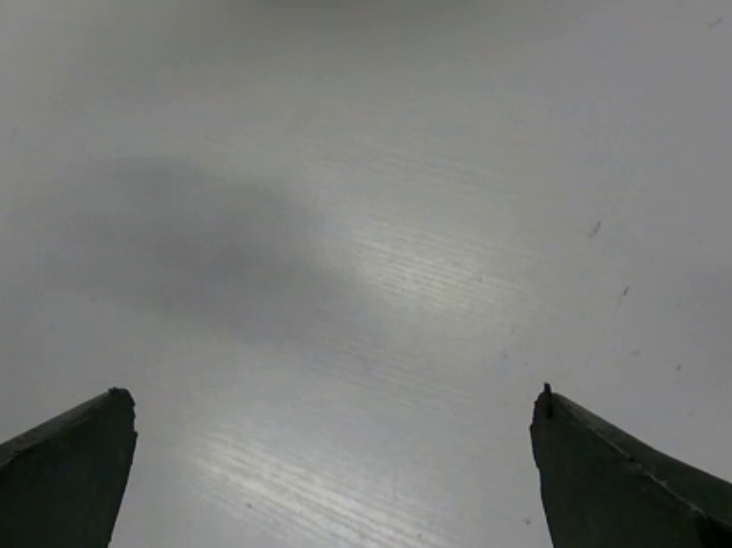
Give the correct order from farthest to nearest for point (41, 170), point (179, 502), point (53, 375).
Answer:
point (41, 170) > point (53, 375) > point (179, 502)

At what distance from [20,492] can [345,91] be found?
0.363 meters

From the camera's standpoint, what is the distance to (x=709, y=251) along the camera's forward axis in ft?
1.095

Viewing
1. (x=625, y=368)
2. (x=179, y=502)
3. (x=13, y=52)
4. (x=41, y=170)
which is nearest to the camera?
(x=625, y=368)

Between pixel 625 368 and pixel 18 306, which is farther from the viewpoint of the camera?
pixel 18 306

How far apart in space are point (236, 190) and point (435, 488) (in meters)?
0.224

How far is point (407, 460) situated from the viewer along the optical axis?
373mm

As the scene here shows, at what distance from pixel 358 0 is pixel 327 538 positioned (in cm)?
32.2

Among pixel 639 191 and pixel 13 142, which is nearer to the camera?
pixel 639 191

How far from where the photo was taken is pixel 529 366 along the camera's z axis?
35.7cm

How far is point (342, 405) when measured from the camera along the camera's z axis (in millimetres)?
394

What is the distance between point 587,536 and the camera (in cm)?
11.0

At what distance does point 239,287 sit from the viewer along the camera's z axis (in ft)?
1.428

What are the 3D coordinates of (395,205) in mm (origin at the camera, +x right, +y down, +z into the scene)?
(17, -39, 403)

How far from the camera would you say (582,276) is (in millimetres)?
355

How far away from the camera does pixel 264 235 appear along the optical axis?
434 millimetres

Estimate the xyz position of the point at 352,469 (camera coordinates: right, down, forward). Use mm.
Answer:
(-8, 110, 385)

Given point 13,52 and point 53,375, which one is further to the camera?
point 13,52

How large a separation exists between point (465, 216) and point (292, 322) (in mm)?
120

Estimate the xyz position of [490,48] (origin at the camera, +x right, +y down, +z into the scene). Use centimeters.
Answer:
(6.9, -12.6, 39.7)

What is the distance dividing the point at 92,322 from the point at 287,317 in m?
0.155

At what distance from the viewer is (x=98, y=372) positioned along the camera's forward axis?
46.9 centimetres

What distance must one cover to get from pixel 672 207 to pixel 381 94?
176mm
